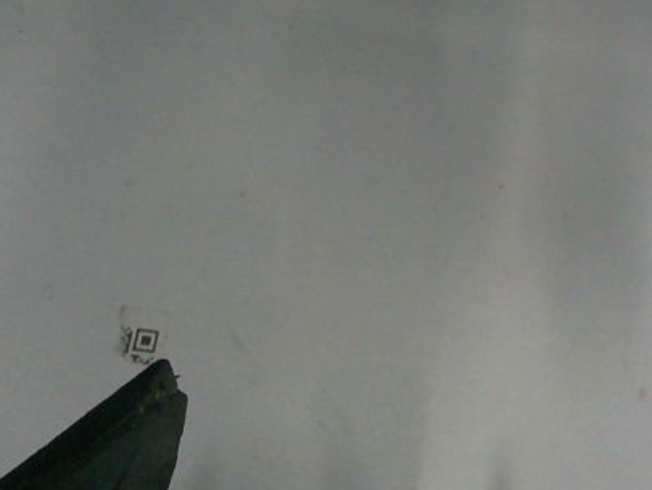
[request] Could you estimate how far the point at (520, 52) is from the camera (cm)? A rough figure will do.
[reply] 25 centimeters
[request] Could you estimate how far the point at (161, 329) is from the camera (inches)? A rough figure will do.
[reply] 9 inches
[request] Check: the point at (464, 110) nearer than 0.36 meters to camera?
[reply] Yep
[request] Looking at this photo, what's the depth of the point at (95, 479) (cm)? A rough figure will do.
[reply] 8 centimeters
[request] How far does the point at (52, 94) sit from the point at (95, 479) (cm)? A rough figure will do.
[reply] 21 centimeters
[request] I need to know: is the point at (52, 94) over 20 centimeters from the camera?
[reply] Yep
